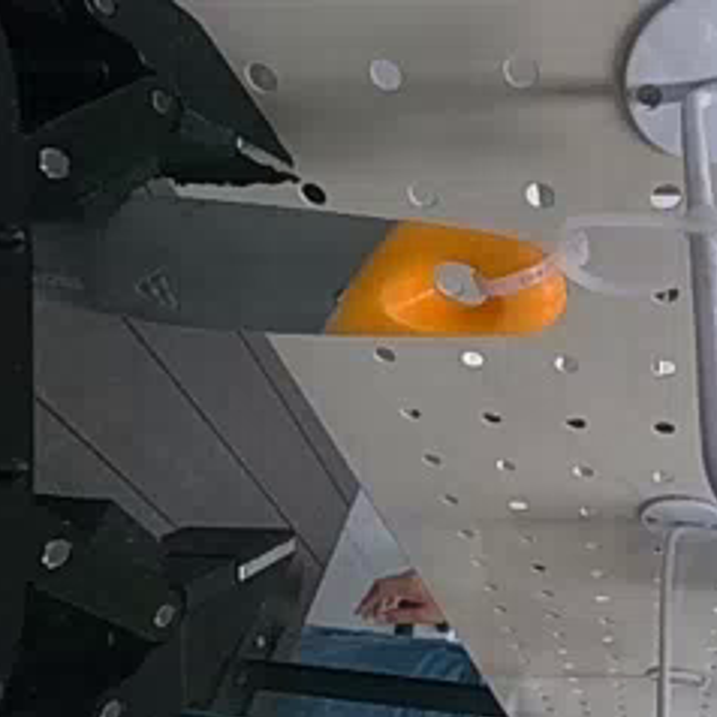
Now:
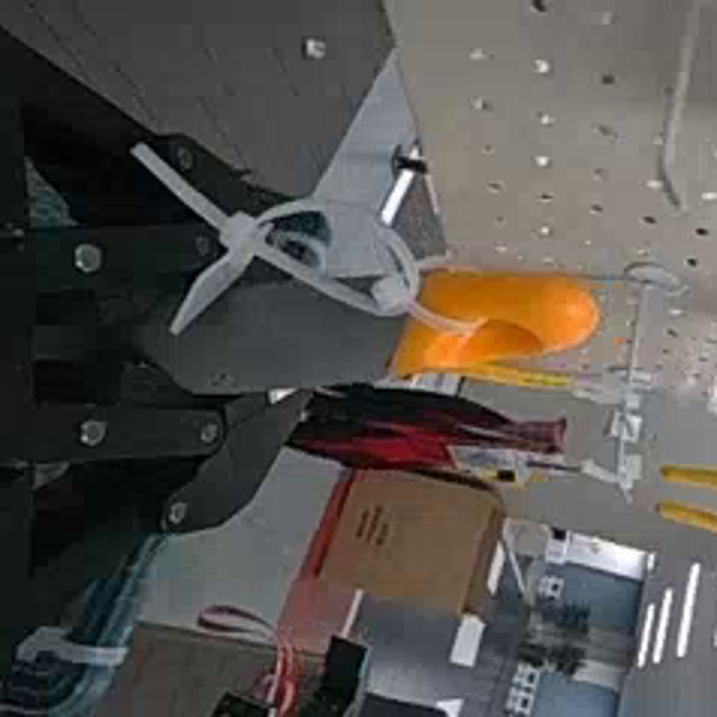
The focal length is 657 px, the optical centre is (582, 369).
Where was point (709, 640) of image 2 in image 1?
out of view
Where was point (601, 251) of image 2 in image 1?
[620, 662]
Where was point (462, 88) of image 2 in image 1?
[469, 578]
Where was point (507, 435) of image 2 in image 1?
out of view
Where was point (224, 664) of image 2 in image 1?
out of view
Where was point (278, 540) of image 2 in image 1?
out of view
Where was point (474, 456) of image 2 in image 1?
out of view
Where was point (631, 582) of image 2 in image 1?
out of view
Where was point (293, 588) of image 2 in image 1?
out of view
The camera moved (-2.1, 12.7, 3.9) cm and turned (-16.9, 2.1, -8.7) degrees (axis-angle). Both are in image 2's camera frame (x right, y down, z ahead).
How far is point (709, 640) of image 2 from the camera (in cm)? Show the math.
Match in image 1: out of view, so can't triangulate
Depth ≈ 460.2 cm
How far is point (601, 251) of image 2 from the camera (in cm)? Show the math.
Match in image 1: (620, 662)
Lens distortion: small
Corrected for the turn = (620, 662) rotated by (16.9, -2.1, 8.7) degrees = (567, 452)
Parallax in y = 452 − 251 = 201 px
Pixels from centre = 452 − 369 = 83 px
Depth = (focal length × move down − pixels from centre × move ahead) / parallax = (657 × 12.7 − 83 × 3.9) / 201 = (8343.9 − 323.7) / 201 = 8020.2 / 201 = 39.9 cm
